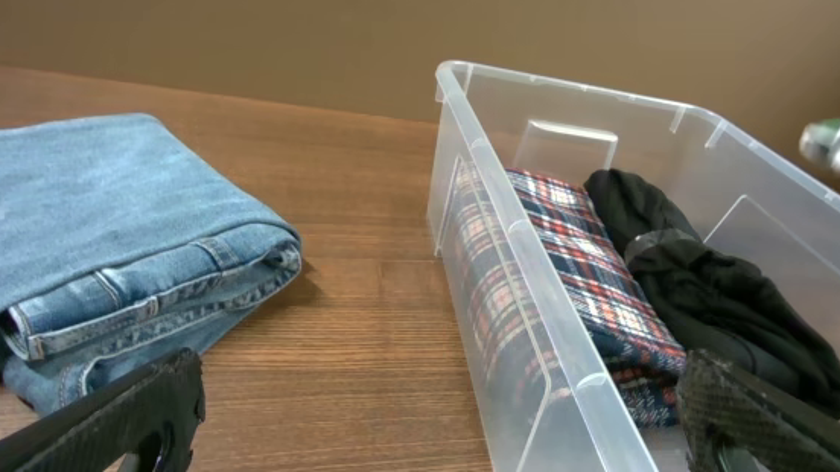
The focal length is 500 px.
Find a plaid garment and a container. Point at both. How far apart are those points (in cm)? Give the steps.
Plaid garment: at (644, 357), depth ≈ 28.2 cm
Container: at (550, 127), depth ≈ 44.3 cm
Gap in the image plane ≈ 15.6 cm
Depth gap = 44.3 − 28.2 = 16.1 cm
Straight-line distance = √(gap in the image plane² + depth gap²) = √(15.6² + 16.1²) = 22.4 cm
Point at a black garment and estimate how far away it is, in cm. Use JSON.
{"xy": [722, 306], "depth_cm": 31.0}
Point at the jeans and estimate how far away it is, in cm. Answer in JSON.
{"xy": [124, 256], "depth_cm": 26.4}
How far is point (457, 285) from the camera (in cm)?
34.8
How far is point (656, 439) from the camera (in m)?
0.30
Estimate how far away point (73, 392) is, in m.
0.22
